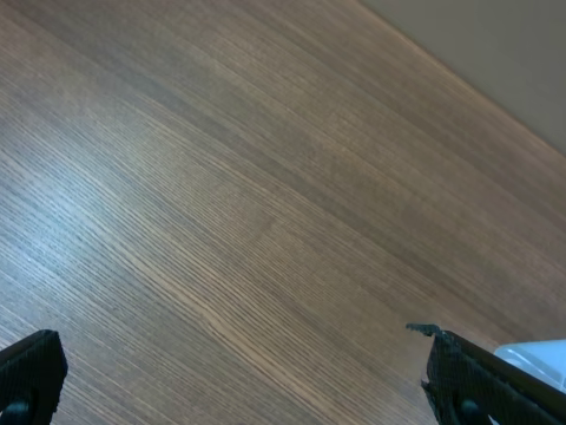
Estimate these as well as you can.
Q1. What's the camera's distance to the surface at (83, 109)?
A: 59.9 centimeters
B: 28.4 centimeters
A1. B

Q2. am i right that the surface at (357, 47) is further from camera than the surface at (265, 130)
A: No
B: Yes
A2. B

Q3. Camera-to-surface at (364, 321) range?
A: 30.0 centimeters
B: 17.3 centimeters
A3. A

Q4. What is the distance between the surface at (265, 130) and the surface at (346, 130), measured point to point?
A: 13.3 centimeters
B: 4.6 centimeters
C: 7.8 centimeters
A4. C

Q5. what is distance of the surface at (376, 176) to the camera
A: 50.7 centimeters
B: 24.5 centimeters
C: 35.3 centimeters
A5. C

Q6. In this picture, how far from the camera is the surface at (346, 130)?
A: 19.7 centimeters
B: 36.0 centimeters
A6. B

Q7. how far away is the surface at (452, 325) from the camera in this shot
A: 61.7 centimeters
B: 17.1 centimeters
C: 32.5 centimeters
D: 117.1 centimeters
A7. C

